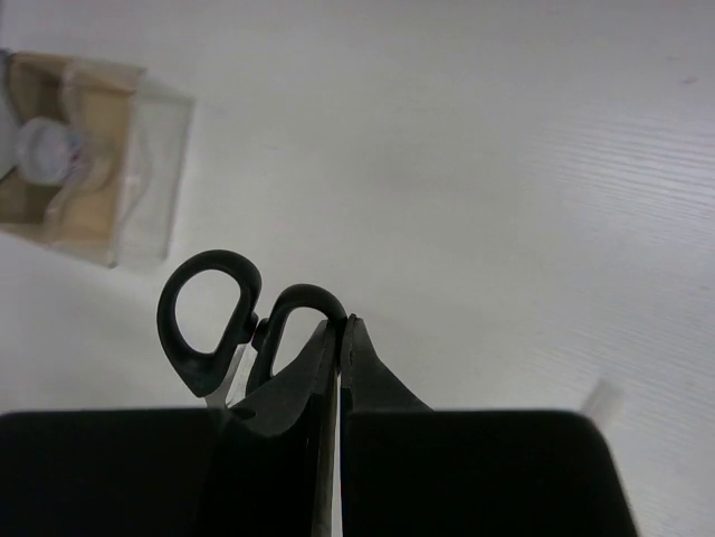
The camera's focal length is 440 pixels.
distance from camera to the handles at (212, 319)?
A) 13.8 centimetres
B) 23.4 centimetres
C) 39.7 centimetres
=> C) 39.7 centimetres
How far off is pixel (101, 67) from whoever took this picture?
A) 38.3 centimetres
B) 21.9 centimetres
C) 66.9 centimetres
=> A) 38.3 centimetres
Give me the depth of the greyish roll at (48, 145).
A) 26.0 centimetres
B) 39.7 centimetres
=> B) 39.7 centimetres
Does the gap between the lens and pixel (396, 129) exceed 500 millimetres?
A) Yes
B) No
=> B) No
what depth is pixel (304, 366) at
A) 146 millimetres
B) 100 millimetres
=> B) 100 millimetres
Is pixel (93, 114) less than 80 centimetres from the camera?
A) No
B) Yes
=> B) Yes
